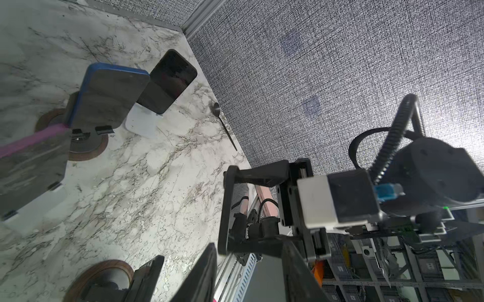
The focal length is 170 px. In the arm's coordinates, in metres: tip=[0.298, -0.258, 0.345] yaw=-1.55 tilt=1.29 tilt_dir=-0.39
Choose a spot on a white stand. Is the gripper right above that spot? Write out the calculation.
White stand: at (143, 121)
Where the gripper would land: (63, 273)
Offset right in the image ≈ 0.006 m
Offset up in the image ≈ 0.294 m
Image right, in the arm's axes = (cos(yaw), sin(yaw)) = (cos(-1.55), sin(-1.55)) = (0.021, -1.000)
Image up, in the arm's axes = (-sin(yaw), cos(yaw)) = (1.000, 0.021)
Move = offset right × image right + offset up × image up = 0.006 × (0.021, -1.000) + 0.294 × (1.000, 0.021) = (0.294, 0.000) m
Target = tip + move = (0.298, -0.258) + (0.294, 0.000) = (0.592, -0.258) m
Length of the move = √(0.294² + 0.000²) = 0.294 m
Lined up (within 0.02 m)? 0.294 ≥ 0.02, so no
